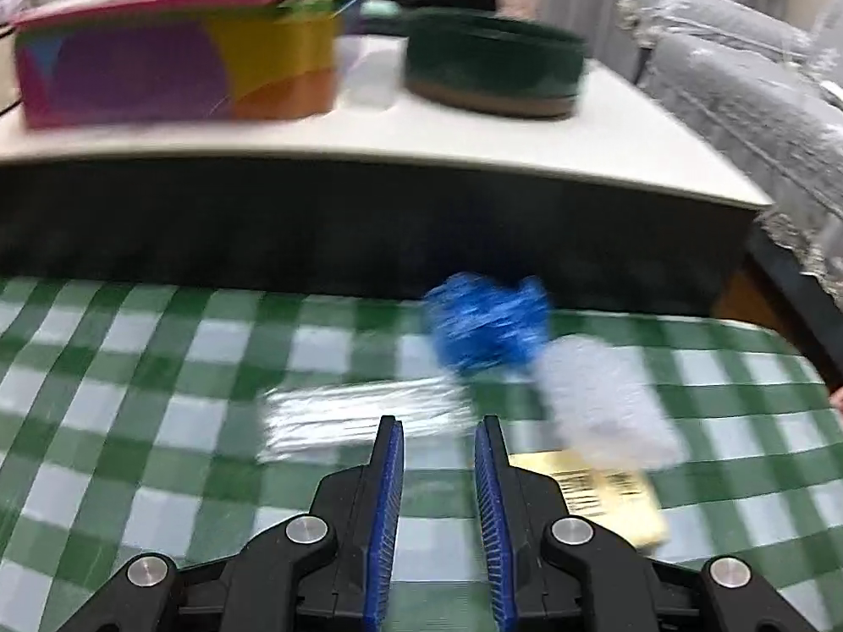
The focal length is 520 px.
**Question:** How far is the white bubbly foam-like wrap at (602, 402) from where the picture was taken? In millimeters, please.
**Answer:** Approx. 219mm

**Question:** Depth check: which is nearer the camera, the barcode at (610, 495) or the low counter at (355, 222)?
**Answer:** The barcode

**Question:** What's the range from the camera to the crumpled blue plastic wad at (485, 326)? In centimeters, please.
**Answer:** Approx. 28.0cm

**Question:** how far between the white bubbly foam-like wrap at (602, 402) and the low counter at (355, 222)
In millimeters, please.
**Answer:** Approx. 166mm

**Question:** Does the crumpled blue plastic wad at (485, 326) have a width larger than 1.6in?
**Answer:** Yes

